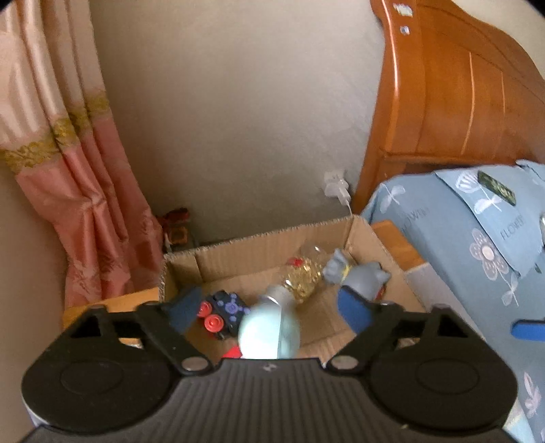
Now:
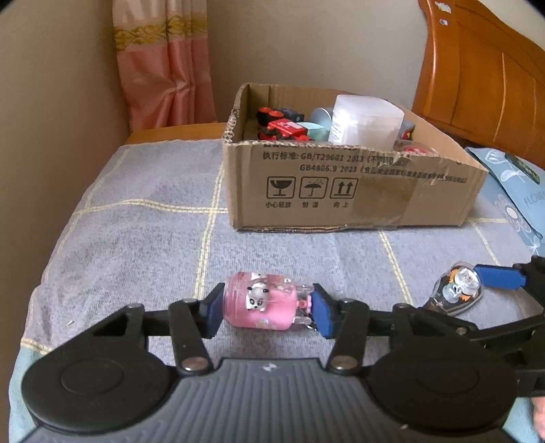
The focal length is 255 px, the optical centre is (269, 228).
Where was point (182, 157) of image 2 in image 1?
hidden
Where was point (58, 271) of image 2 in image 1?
out of view
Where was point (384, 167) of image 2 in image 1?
out of view
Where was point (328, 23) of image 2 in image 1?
[260, 50]
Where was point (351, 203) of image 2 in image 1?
out of view
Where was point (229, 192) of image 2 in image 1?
out of view
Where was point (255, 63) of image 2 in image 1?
[179, 118]
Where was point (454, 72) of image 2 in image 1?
[419, 91]
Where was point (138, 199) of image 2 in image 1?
out of view
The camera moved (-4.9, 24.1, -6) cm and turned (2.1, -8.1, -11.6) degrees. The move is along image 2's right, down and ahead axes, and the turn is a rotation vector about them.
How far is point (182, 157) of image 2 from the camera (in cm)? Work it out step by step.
Same point in image 1: hidden, so can't triangulate
Depth: about 29.0 cm
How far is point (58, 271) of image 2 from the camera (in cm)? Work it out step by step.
Same point in image 1: out of view, so can't triangulate
Depth: about 15.6 cm
